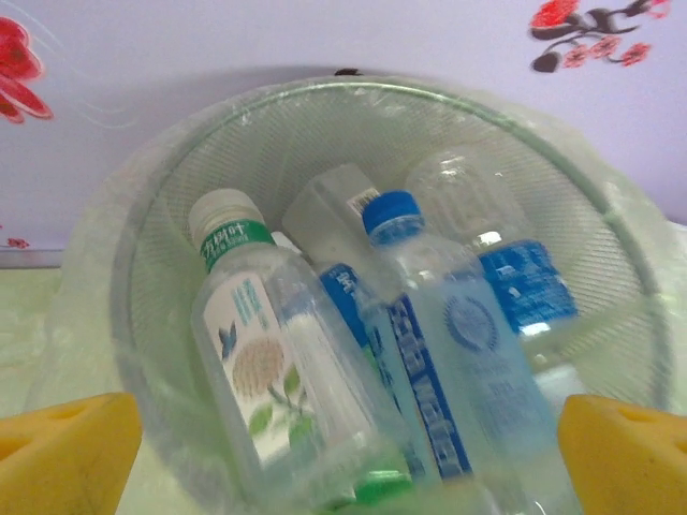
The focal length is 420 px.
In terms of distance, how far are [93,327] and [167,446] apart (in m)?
0.053

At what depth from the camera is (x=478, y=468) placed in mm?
159

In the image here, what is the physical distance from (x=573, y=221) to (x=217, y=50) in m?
0.276

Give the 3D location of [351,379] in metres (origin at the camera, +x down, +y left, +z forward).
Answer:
(0.048, -0.003, 0.164)

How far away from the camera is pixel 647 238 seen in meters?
0.220

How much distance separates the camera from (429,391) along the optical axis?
0.569 ft

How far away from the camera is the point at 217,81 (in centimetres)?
33.4

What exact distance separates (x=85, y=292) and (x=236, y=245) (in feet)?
0.226

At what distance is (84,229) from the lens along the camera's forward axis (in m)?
0.177

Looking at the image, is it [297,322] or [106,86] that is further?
[106,86]

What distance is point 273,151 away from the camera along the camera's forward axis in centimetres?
26.8

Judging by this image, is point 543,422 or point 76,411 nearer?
point 76,411

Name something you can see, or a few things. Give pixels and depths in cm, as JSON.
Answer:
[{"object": "white leaf label", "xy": [258, 376], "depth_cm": 16.1}]

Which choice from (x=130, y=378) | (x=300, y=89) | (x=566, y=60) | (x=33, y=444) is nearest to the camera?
(x=33, y=444)

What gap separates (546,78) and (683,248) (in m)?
0.217

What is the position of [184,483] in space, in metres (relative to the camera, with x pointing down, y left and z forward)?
(0.074, 0.052, 0.136)

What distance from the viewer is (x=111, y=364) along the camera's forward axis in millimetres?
151

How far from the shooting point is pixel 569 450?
8.5cm
